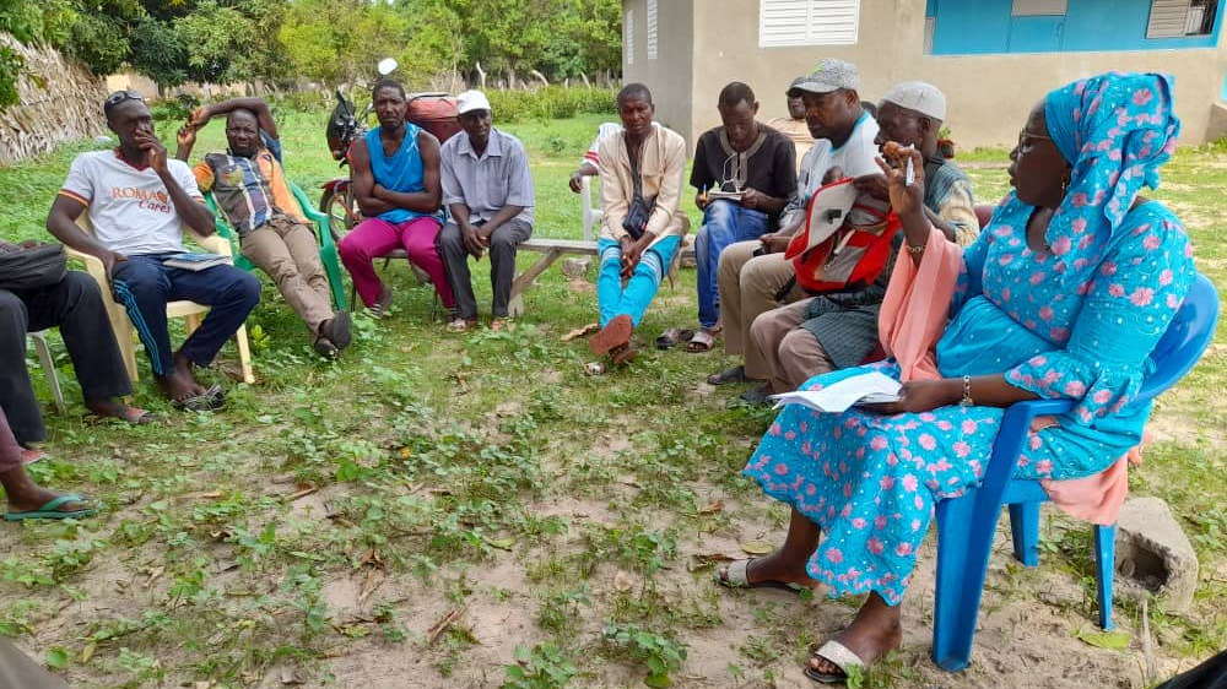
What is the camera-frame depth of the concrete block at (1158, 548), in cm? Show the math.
Edge pixels: (1161, 499), (1162, 609)
True span across the line of sight ≈ 35.7 cm
Span in pixels = √((1162 - 1161)² + (609 - 499)²) = 110 px
Focal length ≈ 820 px
Depth = focal length · true span / span in pixels = 820 · 35.7 / 110 = 266.1 cm
